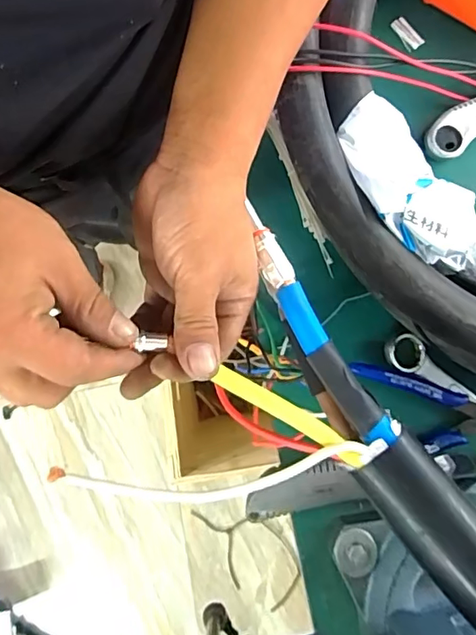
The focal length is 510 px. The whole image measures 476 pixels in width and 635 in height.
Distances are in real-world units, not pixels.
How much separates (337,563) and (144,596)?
103.7cm

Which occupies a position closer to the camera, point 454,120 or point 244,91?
point 244,91

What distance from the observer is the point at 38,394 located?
26.4 cm

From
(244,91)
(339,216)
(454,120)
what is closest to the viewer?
(244,91)

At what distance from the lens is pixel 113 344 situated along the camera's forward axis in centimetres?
26.7

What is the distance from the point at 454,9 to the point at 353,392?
37.4 cm

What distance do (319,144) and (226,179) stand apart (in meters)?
0.117

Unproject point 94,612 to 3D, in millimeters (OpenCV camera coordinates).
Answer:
(-318, 597, 1349)

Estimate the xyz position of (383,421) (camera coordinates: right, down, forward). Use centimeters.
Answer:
(7.7, 4.6, 29.8)

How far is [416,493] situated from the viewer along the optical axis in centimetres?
29.3

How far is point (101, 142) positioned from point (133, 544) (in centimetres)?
119.1

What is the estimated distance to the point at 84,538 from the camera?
1.332 m

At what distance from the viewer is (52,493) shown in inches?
51.90

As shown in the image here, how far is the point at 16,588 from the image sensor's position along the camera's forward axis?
1.331m

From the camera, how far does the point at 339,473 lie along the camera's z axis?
0.408 m

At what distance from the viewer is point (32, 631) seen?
1.330 m

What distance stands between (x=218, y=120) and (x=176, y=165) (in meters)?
0.035

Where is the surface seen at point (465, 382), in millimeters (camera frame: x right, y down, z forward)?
(180, 39, 433)

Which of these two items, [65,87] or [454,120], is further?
[454,120]

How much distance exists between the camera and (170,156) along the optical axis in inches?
11.09

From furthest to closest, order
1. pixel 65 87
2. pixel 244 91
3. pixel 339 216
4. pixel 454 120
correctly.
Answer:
1. pixel 454 120
2. pixel 339 216
3. pixel 244 91
4. pixel 65 87

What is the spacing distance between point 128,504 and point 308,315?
1124 millimetres
